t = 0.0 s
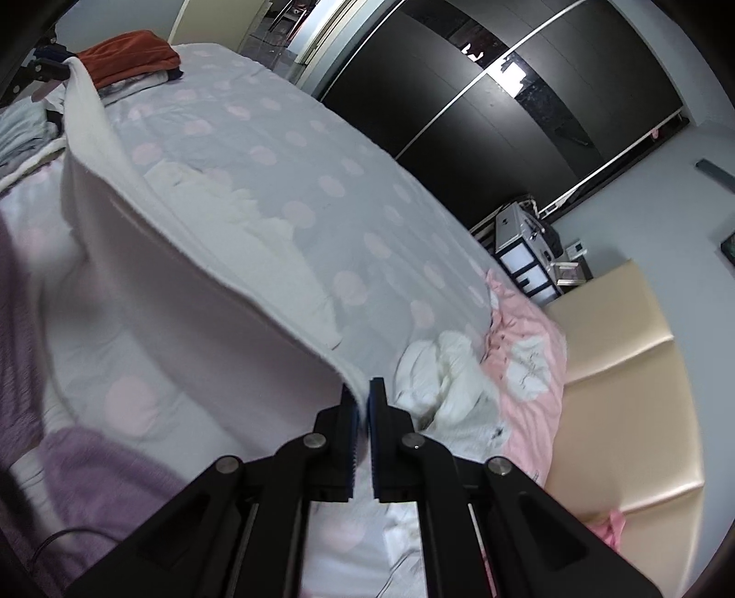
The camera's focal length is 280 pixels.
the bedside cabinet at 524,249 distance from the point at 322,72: 167.8 cm
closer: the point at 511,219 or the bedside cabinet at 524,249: The bedside cabinet at 524,249
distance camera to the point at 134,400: 24.5 cm
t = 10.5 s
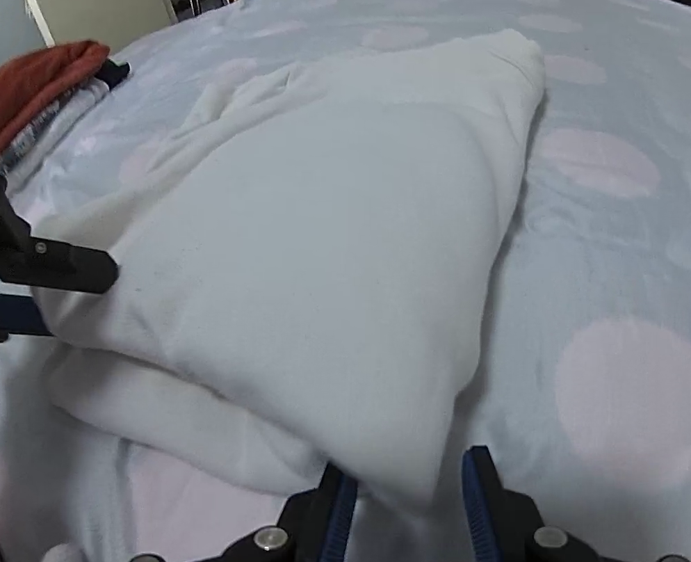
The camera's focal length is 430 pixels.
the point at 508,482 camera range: 11.7 cm
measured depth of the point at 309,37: 44.0 cm
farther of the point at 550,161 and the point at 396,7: The point at 396,7
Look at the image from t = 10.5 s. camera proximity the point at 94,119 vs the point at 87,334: The point at 87,334
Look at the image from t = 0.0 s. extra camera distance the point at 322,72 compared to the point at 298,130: 72.3 cm
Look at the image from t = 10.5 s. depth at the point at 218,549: 12.6 cm
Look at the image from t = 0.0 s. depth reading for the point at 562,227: 141.4 cm
